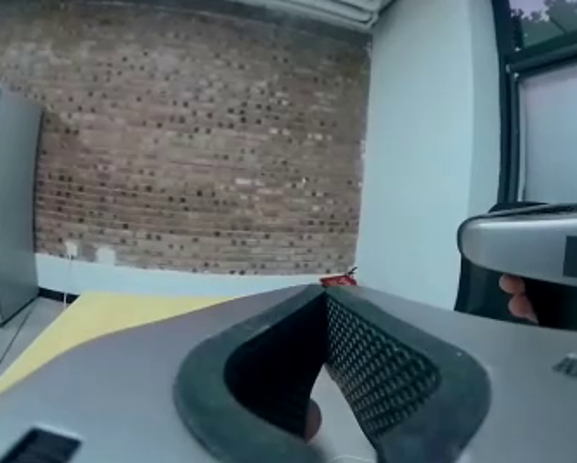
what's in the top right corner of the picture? a dark-framed window
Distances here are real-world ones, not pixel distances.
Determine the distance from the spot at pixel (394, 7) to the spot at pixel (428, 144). 123 cm
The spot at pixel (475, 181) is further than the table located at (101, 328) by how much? 41 cm
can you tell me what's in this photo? a close-up of a gripper in a room with a brick wall, a white wall section, a yellow surface and part of another grey device with fingertips showing on the right.
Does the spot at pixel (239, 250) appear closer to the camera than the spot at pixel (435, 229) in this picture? no
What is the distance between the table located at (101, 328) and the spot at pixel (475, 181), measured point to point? 153 cm
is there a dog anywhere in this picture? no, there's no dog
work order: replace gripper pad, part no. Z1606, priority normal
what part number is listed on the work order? the part number listed is Z1606.
